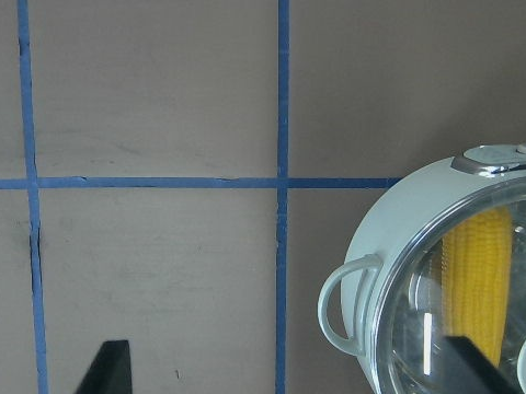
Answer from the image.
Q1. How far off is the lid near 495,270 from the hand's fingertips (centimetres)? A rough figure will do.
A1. 29 centimeters.

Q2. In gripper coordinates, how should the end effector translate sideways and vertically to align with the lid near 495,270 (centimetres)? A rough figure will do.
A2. Right: 18 centimeters / down: 4 centimeters.

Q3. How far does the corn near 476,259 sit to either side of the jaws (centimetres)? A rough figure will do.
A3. Right: 17 centimeters.

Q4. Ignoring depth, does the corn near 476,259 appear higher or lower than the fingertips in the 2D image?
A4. Higher.

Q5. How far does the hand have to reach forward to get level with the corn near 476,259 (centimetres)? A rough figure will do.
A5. 22 centimeters.

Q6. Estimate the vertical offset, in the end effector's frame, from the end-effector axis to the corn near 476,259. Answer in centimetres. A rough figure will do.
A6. Down: 4 centimeters.

